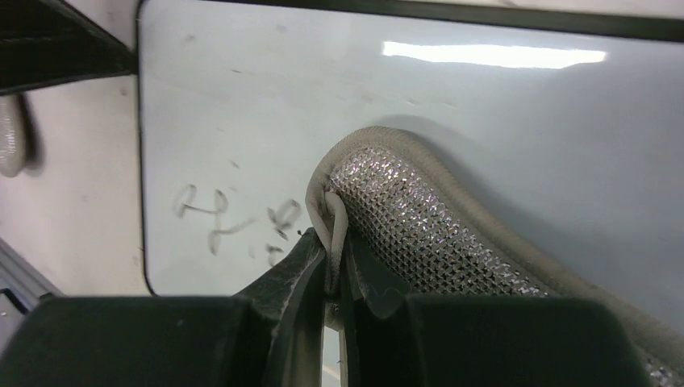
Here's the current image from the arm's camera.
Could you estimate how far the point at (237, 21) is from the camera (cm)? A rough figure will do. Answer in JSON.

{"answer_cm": 17}

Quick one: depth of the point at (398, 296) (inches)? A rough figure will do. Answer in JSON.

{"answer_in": 3}

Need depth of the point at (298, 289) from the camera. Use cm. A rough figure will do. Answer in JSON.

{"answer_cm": 8}

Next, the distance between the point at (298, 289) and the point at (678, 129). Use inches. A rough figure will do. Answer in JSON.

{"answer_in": 4}

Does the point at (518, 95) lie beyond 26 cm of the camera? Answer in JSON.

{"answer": false}

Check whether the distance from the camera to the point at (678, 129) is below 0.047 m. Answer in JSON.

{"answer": false}

